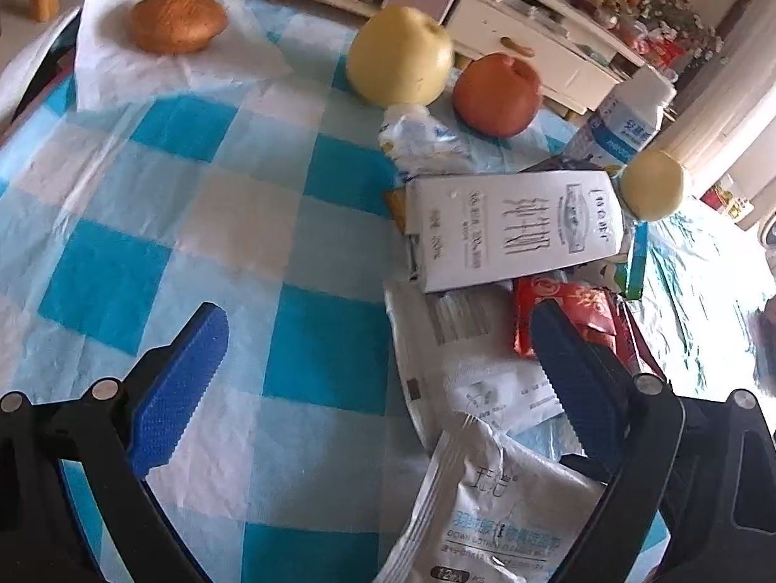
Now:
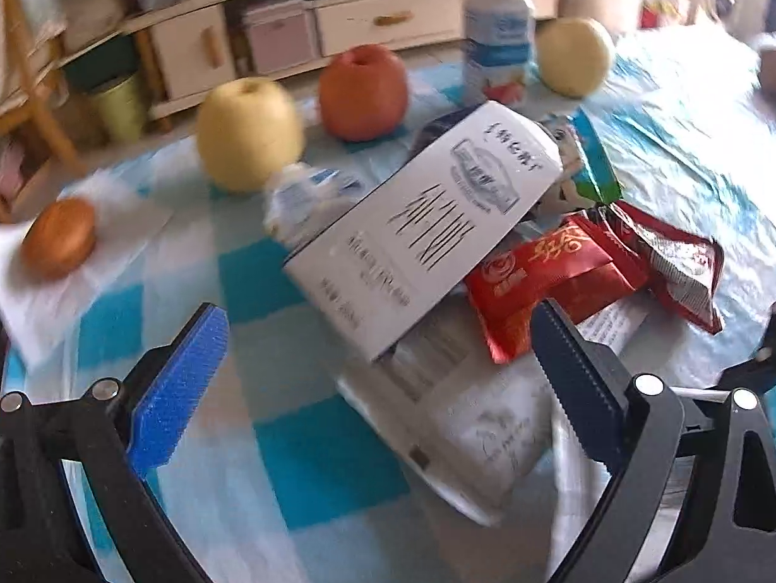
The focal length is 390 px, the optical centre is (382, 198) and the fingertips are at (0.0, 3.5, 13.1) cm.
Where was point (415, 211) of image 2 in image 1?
[523, 207]
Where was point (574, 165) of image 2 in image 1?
[622, 256]
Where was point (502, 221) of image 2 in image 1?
[565, 257]
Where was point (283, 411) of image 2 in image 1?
[315, 288]
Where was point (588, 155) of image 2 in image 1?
[633, 257]
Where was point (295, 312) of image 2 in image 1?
[368, 219]
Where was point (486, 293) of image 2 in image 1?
[528, 298]
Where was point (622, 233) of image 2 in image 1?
[623, 326]
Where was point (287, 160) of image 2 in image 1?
[420, 101]
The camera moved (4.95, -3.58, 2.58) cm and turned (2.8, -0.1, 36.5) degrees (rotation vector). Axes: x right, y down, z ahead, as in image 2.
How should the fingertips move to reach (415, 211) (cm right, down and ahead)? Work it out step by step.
Match in image 1: (523, 207)
Lens distortion: small
Without the rotation = (523, 207) rotated by (-2.8, 0.1, -36.5) degrees = (507, 139)
Parallax in x = 507 - 415 = 92 px
Pixels from centre = 507 - 382 = 125 px
Depth = (focal length · move right - pixels from centre · move ahead) / parallax = (390 · 4.95 - 125 · 2.58) / 92 = (1930.5 - 322.5) / 92 = 1608 / 92 = 17.5 cm
Right of the camera = (x - centre x) · depth / focal length = (415 - 382) · 17.5 / 390 = 1.5 cm
Down from the camera = (y - centre y) · depth / focal length = (211 - 198) · 17.5 / 390 = 0.6 cm
From the fingertips = (right, down, depth) - fingertips = (1.5, 0.6, 17.5) - (0.0, 3.5, 13.1) = (1.5, -2.9, 4.4) cm
Would closing now pinch that exact spot? no
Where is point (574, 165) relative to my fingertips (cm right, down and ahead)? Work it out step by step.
Match in image 1: (622, 256)
Lens distortion: too large to triangulate
Depth by eye ≈ 19.8 cm
Right of the camera ≈ 10.7 cm
Down from the camera ≈ -1.8 cm
From the fingertips = (right, down, depth) - fingertips = (10.7, -1.8, 19.8) - (0.0, 3.5, 13.1) = (10.7, -5.3, 6.7) cm
Would closing now pinch that exact spot? no
